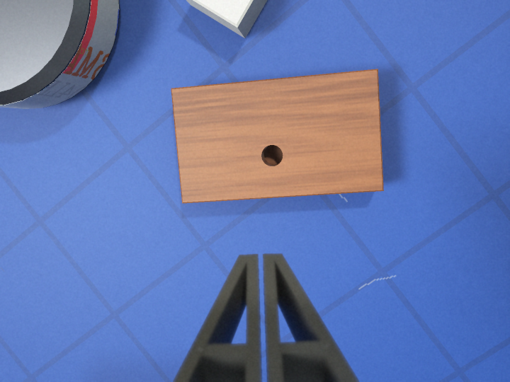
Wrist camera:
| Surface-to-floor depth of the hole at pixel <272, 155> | 11 millimetres |
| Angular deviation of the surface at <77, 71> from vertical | 0 deg |
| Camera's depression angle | 80 deg |
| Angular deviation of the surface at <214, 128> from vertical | 90 deg |
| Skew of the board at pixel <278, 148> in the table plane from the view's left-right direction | 5 deg |
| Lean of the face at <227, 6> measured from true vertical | 90 deg |
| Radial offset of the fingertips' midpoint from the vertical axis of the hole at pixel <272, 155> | 19 millimetres |
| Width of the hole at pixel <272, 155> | 8 millimetres |
